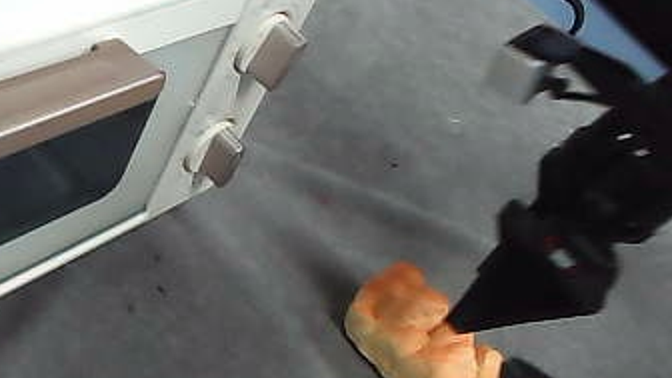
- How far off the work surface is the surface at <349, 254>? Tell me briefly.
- It's 0.000 m up.
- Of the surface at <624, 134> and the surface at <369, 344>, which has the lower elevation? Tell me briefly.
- The surface at <369, 344> is lower.
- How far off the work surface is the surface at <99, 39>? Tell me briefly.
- It's 0.194 m up.
